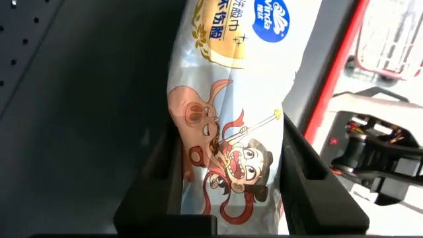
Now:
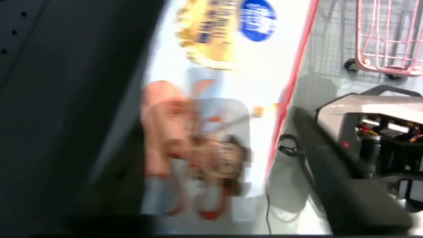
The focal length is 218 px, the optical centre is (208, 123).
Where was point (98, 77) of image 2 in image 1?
[129, 79]
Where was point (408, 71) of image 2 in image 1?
[401, 75]
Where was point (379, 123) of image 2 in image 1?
[366, 123]
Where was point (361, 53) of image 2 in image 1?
[361, 51]
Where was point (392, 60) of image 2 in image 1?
[388, 62]
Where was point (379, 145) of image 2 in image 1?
[363, 144]
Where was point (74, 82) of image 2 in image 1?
[103, 82]
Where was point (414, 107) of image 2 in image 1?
[400, 111]
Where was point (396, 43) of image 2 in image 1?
[394, 45]
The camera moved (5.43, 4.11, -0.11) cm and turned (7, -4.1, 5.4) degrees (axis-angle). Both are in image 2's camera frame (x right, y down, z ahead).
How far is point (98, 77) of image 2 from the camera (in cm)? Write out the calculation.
Same point in image 1: (129, 79)
Lens distortion: small
With the camera's turn undone = (129, 79) rotated by (-7, 4.1, -5.4) degrees = (145, 113)
Shift in x = 145 - 98 = 47 px
Pixels from centre = 145 - 208 = -63 px
Depth = (focal length · move right - pixels from centre · move ahead) / shift = (218 · 5.43 - (-63) · (-0.11)) / 47 = (1183.74 - 6.93) / 47 = 1176.81 / 47 = 25.0 cm
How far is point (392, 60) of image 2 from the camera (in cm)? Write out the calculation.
Same point in image 1: (388, 62)
Lens distortion: small
With the camera's turn undone = (388, 62) rotated by (-7, 4.1, -5.4) degrees = (404, 69)
Shift in x = 404 - 392 = 12 px
Pixels from centre = 404 - 208 = 196 px
Depth = (focal length · move right - pixels from centre · move ahead) / shift = (218 · 5.43 - 196 · (-0.11)) / 12 = (1183.74 - (-21.56)) / 12 = 1205.3 / 12 = 100.4 cm
